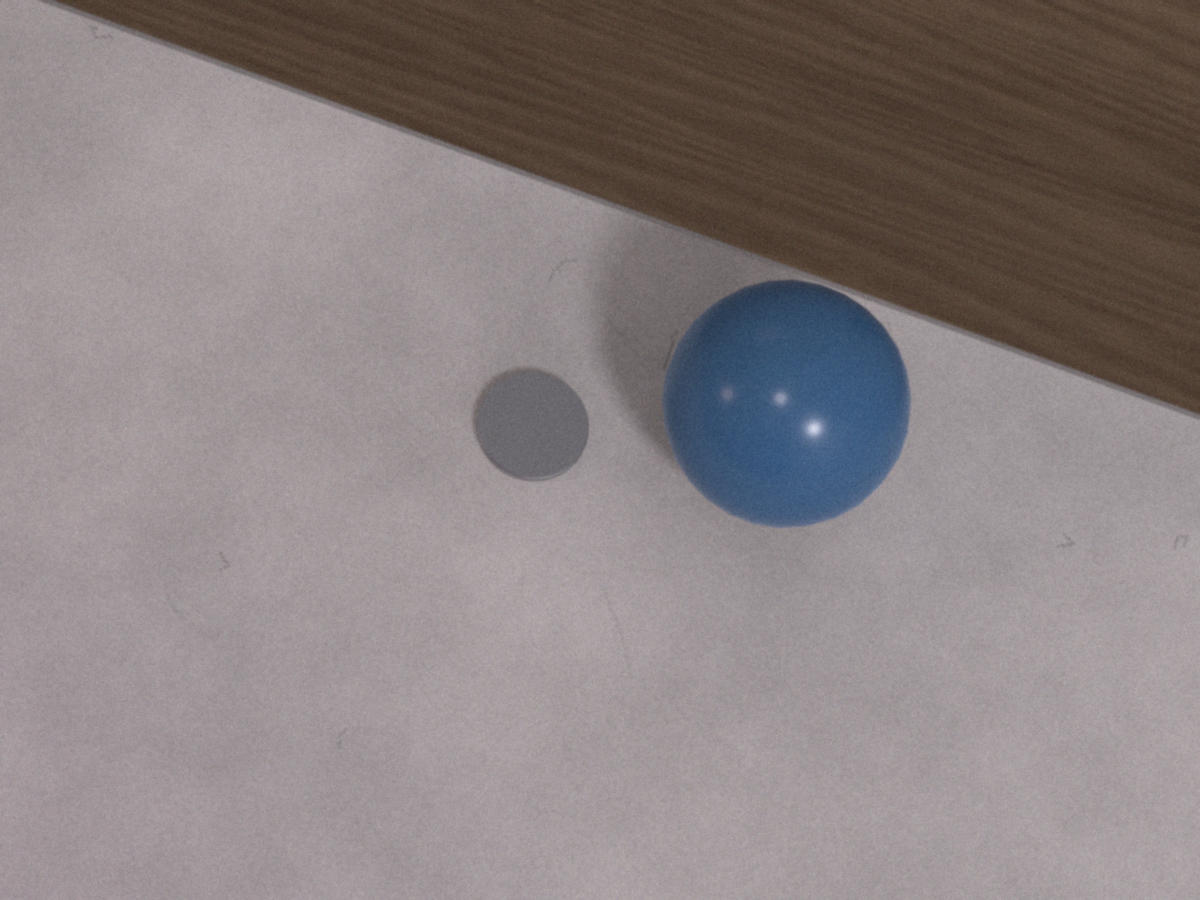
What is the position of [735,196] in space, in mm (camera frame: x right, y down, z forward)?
(72, -135, 1360)

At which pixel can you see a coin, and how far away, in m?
[532, 426], 0.453 m

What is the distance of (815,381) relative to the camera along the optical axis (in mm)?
419

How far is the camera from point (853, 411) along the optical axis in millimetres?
421

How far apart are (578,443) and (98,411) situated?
0.277ft

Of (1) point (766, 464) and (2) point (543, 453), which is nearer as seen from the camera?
(1) point (766, 464)

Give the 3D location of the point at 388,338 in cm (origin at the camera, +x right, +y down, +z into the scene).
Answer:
(-3.8, -2.0, 45.7)

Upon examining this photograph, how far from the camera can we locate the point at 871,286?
135.5cm

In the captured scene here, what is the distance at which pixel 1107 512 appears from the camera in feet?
1.52

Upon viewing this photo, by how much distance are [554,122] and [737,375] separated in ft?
3.13

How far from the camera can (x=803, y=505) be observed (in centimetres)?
42.7

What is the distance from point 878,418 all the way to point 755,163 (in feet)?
3.14

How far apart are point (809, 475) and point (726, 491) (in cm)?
1.5

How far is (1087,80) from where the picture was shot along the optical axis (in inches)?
55.55

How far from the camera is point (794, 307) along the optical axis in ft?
1.40

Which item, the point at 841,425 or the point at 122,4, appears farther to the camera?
the point at 122,4

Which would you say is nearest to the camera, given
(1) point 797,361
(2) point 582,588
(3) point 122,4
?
(1) point 797,361

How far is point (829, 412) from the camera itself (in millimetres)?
419
